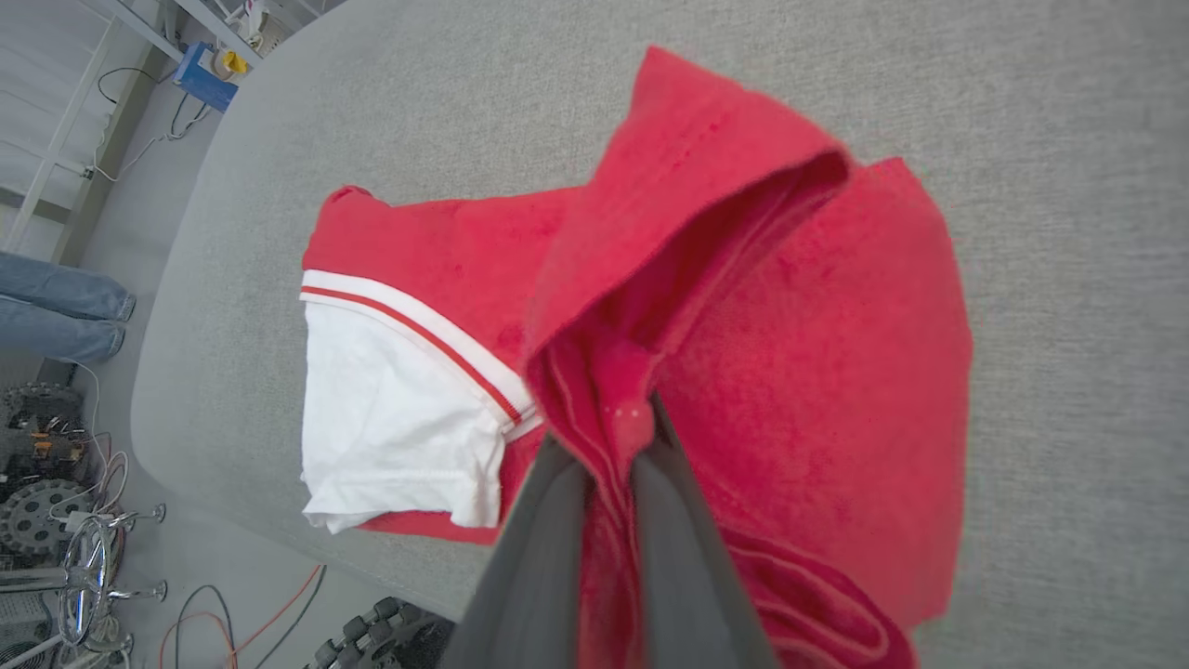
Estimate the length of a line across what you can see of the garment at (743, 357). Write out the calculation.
Real size ≈ 22.1 cm
Endpoints: (362, 356), (969, 358)
Size in the image = √((969 - 362)² + (358 - 356)²) = 607 px
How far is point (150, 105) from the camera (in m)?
1.956
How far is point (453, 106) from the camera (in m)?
0.260
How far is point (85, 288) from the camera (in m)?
1.322
